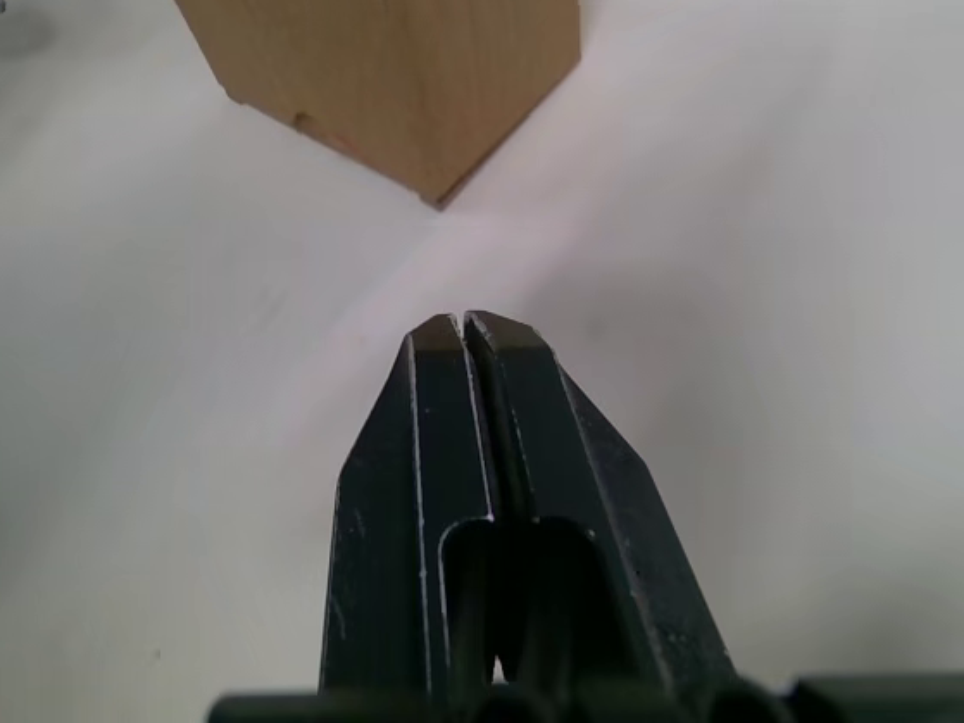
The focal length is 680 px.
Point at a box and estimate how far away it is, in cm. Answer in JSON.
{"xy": [399, 25], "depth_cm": 14.4}
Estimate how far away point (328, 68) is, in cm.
17.4
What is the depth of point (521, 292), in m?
0.168
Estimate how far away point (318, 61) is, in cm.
17.5
